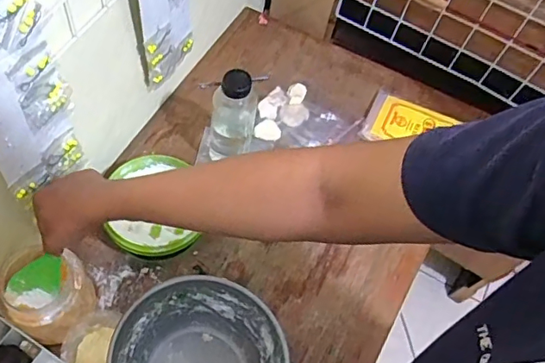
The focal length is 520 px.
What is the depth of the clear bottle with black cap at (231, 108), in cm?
77.5
